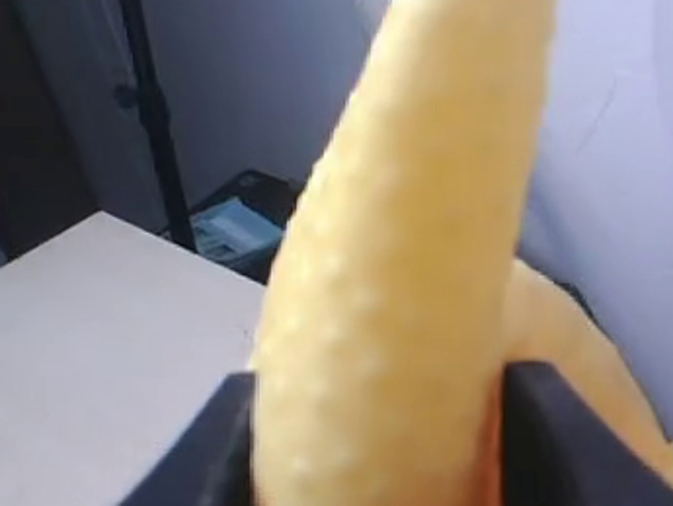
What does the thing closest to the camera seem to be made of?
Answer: Soft rubber or plastic, by the look of it
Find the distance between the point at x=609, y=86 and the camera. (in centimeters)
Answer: Approx. 61.5 cm
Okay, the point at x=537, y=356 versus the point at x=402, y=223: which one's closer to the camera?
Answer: The point at x=402, y=223
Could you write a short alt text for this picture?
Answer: A bumpy yellow object held up close between dark gripper fingers, with a white tabletop and pale walls behind it.
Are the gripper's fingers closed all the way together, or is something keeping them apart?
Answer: They are kept apart by the object between them.
